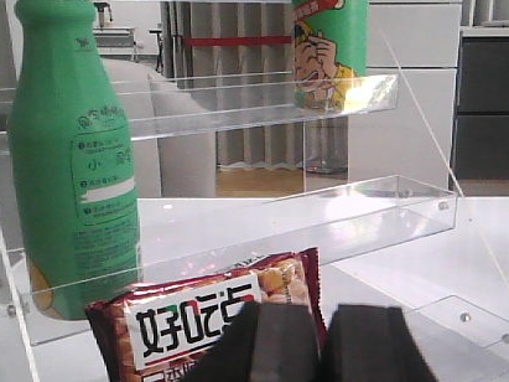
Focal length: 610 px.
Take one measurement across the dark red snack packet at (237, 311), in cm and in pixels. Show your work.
True span: about 13.7 cm
Endpoints: (104, 363), (318, 280)
Apparent span = sqrt((318 - 104)^2 + (363 - 280)^2) = 230 px
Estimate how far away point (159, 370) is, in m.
0.328
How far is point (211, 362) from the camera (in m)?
0.092
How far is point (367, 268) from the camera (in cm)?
68.6
